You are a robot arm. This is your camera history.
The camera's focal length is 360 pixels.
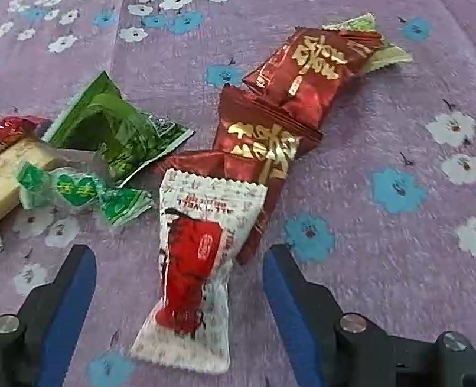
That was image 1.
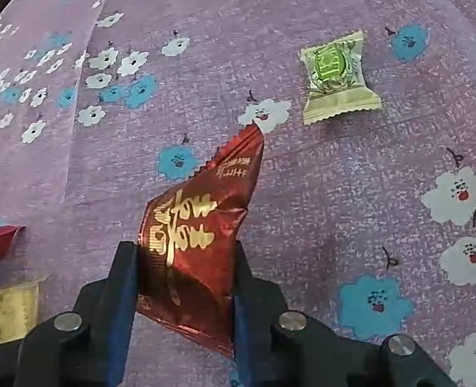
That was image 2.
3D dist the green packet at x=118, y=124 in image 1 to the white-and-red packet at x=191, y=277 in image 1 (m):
0.084
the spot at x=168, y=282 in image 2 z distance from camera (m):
0.102
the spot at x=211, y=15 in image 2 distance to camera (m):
0.234
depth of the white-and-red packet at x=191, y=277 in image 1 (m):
0.121
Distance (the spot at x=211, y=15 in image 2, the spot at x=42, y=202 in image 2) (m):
0.172
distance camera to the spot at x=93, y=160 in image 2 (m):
0.207
